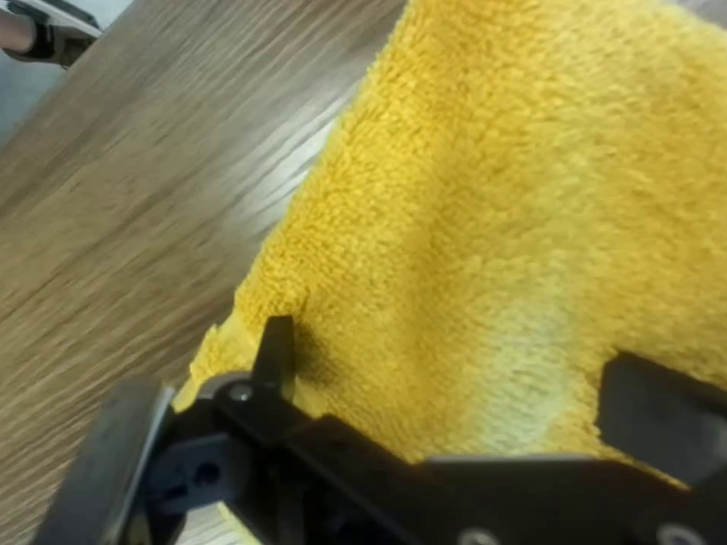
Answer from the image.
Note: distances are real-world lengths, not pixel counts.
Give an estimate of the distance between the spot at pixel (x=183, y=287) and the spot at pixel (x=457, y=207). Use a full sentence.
In the real scene, the spot at pixel (x=183, y=287) and the spot at pixel (x=457, y=207) are separated by 0.100 m, point to point.
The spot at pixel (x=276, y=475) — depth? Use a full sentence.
From where the picture was taken, the spot at pixel (x=276, y=475) is about 0.095 m away.
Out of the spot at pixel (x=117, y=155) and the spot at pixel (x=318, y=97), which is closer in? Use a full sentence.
Between the spot at pixel (x=117, y=155) and the spot at pixel (x=318, y=97), the one closer to the camera is the spot at pixel (x=318, y=97).
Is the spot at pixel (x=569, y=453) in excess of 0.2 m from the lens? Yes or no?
No
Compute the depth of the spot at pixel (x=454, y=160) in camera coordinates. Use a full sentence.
The spot at pixel (x=454, y=160) has a depth from the camera of 0.148 m.
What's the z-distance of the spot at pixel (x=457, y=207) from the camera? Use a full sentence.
The camera depth at the spot at pixel (x=457, y=207) is 0.149 m.
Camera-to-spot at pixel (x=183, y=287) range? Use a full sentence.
Relative to the camera, the spot at pixel (x=183, y=287) sits at a depth of 0.192 m.
